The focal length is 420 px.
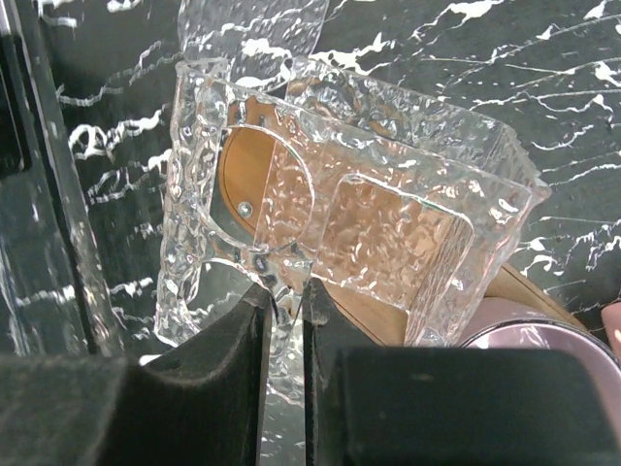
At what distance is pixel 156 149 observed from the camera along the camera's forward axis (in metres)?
0.350

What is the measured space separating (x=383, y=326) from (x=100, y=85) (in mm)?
307

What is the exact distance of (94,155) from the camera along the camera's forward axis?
0.361 metres

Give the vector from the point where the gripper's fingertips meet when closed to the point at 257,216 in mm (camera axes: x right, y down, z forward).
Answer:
(-30, -31, 156)

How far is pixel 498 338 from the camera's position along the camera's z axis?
7.84 inches

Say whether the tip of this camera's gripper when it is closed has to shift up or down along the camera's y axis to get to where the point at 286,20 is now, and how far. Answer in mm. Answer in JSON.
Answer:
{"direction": "up", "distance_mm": 184}

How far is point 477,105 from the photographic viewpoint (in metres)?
0.302

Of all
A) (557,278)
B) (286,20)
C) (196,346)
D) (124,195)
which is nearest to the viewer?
(196,346)

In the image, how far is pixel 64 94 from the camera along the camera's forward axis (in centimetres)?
36.6

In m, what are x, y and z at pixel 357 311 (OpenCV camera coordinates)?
(0.032, 0.054, 0.288)

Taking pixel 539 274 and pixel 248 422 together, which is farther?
pixel 539 274

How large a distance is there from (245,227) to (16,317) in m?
0.245

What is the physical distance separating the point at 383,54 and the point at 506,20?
0.088 m

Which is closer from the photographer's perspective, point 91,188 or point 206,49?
point 206,49

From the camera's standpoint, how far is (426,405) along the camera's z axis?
3.1 centimetres

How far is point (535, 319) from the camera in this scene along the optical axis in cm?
19.4

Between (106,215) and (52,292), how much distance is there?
8.8cm

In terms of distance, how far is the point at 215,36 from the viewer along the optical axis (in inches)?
13.29

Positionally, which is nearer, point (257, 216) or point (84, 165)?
point (257, 216)

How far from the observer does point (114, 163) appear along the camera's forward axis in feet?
1.173

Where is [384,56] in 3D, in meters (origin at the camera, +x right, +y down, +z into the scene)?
(0.055, -0.131, 0.313)

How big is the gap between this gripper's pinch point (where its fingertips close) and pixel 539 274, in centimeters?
22.6

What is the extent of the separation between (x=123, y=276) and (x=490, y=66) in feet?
1.092

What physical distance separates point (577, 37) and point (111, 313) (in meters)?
0.417

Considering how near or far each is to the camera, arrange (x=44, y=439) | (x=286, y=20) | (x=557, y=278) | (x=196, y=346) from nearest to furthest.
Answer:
(x=44, y=439), (x=196, y=346), (x=557, y=278), (x=286, y=20)

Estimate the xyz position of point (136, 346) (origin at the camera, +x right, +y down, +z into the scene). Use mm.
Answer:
(-149, 97, 357)

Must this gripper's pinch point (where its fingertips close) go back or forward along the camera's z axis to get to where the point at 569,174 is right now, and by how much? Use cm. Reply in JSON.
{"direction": "forward", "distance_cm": 14.3}
